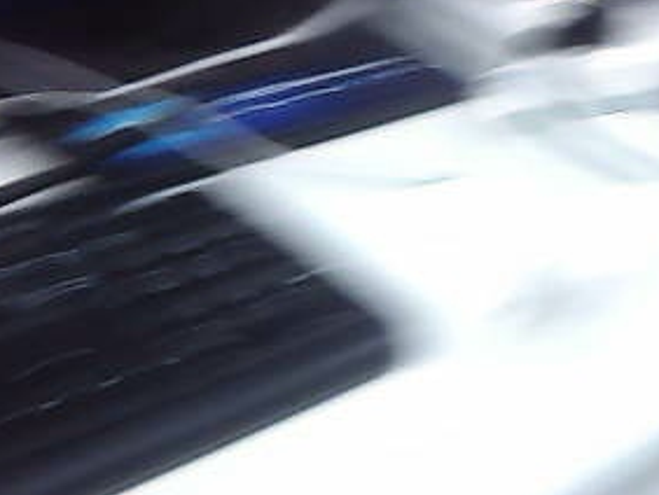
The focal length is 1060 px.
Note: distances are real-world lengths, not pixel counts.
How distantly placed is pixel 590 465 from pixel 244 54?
1.102 feet

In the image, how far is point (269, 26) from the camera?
23.89 inches

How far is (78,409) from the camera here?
31.1 cm

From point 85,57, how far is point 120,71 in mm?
28

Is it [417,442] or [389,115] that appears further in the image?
[389,115]

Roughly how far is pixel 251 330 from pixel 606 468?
12.0 cm

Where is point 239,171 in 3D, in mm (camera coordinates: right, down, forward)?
(-39, -33, 474)

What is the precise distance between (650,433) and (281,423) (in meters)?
0.12

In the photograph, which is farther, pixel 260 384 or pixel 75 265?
pixel 75 265

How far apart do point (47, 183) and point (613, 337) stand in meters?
0.24

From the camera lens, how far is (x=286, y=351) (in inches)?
13.34

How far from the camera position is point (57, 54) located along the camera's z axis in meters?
0.58

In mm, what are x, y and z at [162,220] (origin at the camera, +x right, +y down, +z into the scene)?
(-63, -10, 412)

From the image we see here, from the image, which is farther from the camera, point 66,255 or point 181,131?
point 181,131

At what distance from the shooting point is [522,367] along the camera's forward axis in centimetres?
35.8

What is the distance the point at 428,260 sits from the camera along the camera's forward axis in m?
0.42

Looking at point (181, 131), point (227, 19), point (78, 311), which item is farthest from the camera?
point (227, 19)

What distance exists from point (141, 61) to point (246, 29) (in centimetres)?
6.3

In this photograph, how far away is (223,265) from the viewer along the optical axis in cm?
38.0

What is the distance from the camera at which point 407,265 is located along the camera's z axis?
412mm

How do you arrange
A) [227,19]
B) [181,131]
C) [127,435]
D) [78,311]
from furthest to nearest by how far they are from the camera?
[227,19], [181,131], [78,311], [127,435]

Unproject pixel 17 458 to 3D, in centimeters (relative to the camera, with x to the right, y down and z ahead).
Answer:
(-8.5, 5.8, 29.6)

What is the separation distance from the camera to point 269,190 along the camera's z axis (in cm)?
46.2
